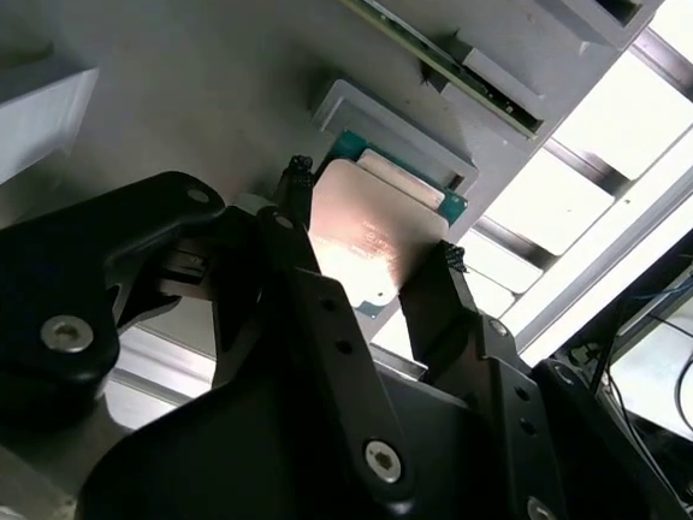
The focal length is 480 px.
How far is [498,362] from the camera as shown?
100 mm

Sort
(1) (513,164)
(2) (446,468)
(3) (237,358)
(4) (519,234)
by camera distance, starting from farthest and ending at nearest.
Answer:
(4) (519,234) → (1) (513,164) → (3) (237,358) → (2) (446,468)

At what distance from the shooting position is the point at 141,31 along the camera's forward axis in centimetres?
14.8

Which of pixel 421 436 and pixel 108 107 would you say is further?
pixel 108 107

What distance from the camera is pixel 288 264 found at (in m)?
0.095

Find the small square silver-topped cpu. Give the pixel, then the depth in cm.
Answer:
(369, 246), 14.7 cm

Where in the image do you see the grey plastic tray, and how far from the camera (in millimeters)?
[190,83], 156 millimeters

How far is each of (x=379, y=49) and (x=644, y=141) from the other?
105 millimetres

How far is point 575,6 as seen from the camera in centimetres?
12.6

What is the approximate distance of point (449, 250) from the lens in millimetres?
146

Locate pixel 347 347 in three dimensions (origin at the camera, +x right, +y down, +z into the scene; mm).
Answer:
(0, 15, 80)

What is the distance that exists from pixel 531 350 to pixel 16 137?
21.9cm

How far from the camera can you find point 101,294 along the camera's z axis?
0.234 feet

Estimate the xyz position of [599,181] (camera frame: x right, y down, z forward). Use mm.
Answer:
(98, -30, 187)

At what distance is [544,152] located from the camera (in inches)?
7.02

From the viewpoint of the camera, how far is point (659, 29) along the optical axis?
158 mm

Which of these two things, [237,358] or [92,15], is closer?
[237,358]

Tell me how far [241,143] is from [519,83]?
0.092 metres

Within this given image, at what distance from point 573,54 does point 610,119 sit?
0.033m
